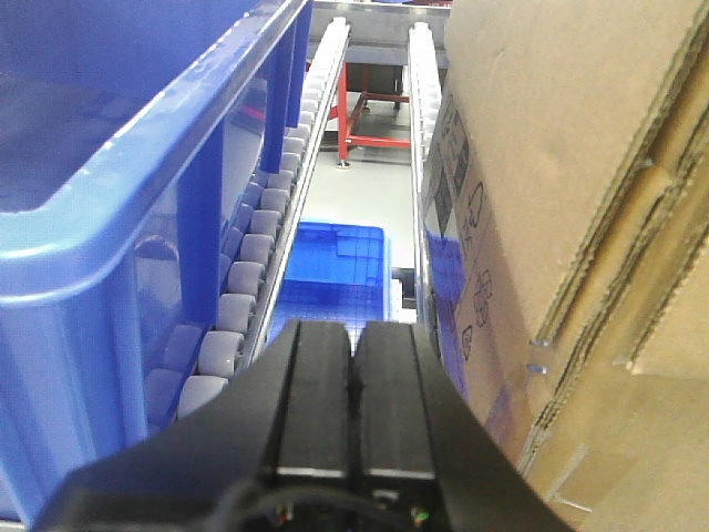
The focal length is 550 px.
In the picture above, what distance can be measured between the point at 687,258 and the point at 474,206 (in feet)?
0.498

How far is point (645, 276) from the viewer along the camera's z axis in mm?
142

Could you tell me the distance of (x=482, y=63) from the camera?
11.21 inches

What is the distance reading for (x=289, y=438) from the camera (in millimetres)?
78

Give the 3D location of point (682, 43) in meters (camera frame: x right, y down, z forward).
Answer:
(0.073, -0.043, 0.119)

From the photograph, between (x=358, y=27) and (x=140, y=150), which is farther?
(x=358, y=27)

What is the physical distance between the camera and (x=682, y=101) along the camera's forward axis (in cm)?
12.6

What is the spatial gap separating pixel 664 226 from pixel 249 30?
219 millimetres

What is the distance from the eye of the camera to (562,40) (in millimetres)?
184

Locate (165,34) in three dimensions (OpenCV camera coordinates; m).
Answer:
(-0.160, -0.189, 0.501)

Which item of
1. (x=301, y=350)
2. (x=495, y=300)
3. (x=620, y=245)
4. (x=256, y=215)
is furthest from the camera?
(x=256, y=215)

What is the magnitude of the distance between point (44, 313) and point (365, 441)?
0.094 metres

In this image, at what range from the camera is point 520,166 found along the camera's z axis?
20.8 centimetres

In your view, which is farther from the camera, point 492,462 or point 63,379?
point 63,379

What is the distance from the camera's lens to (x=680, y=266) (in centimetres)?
13.3

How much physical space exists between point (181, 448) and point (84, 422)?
12.7 cm

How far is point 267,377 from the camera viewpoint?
89mm

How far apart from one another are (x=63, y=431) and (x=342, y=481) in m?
0.139

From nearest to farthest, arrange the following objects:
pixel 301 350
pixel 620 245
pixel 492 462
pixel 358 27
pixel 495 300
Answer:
pixel 492 462, pixel 301 350, pixel 620 245, pixel 495 300, pixel 358 27

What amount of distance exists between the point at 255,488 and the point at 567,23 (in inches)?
6.98

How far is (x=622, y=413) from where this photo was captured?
175 mm

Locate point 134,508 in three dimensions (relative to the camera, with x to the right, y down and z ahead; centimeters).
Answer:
(-2.0, 2.6, 5.4)

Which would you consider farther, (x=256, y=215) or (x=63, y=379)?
(x=256, y=215)
